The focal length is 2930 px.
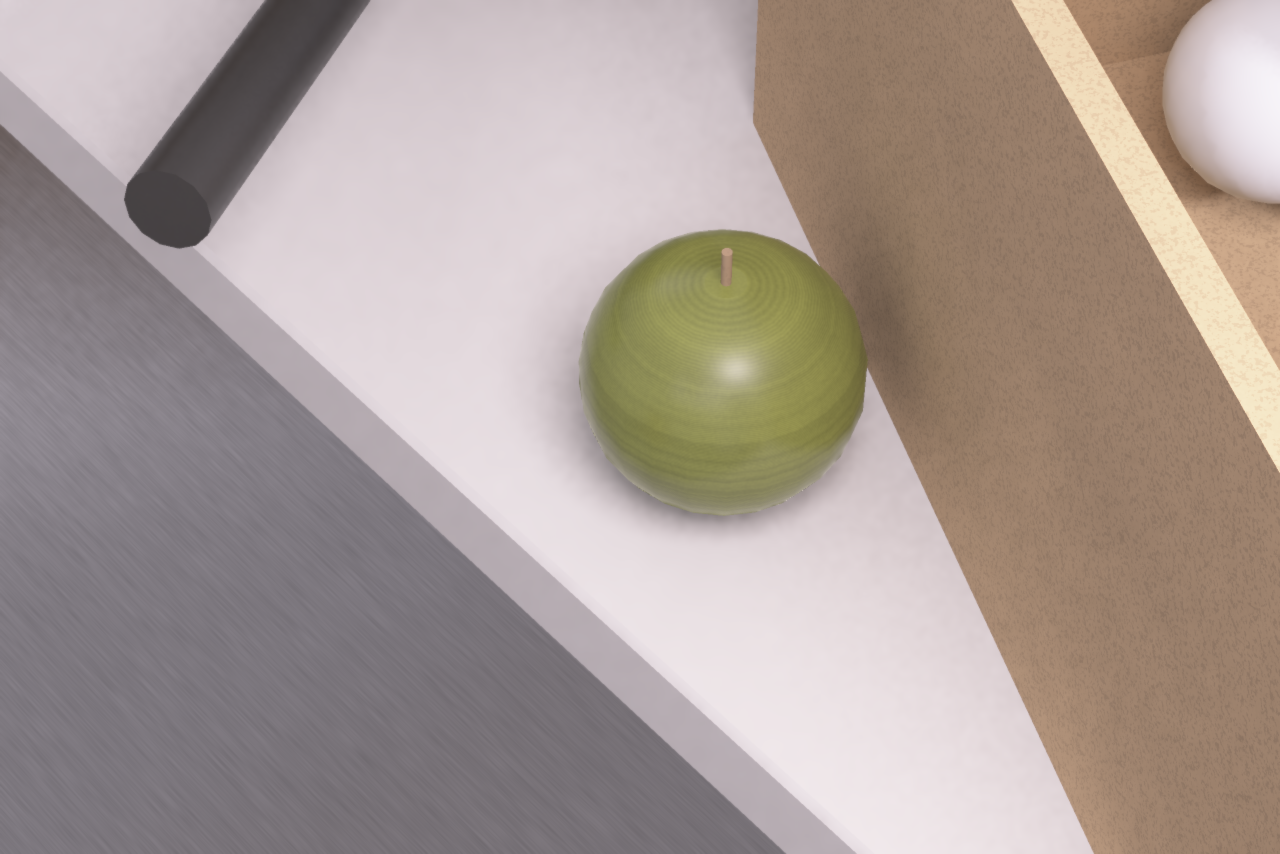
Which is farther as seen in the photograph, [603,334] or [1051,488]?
[603,334]

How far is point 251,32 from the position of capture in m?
0.73

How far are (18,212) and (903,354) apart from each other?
3.892 ft

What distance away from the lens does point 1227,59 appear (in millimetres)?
722

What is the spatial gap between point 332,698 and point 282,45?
0.88 metres

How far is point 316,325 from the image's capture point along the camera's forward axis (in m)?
0.75

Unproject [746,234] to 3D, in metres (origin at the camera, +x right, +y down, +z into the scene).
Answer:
(0.025, -0.045, 0.689)

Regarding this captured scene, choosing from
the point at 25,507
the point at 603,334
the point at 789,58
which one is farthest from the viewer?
the point at 25,507

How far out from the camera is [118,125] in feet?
2.60

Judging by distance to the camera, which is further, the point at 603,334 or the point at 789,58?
the point at 789,58

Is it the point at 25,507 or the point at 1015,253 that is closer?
the point at 1015,253

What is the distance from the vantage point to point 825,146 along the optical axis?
73.0 centimetres

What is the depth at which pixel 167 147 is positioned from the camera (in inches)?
27.00

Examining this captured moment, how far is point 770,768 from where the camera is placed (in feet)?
2.18

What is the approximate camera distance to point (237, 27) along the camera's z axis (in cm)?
81.9

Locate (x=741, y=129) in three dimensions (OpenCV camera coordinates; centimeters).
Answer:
(2.7, -8.1, 79.3)

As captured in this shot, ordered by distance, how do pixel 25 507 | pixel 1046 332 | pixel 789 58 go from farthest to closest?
pixel 25 507 > pixel 789 58 > pixel 1046 332

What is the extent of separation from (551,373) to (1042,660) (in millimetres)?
155

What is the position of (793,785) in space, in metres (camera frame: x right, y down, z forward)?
(0.035, 0.081, 0.661)

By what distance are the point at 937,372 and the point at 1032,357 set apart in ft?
0.23

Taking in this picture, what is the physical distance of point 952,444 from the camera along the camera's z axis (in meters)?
0.68

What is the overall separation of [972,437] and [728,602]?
72mm

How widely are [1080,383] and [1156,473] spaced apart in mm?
36
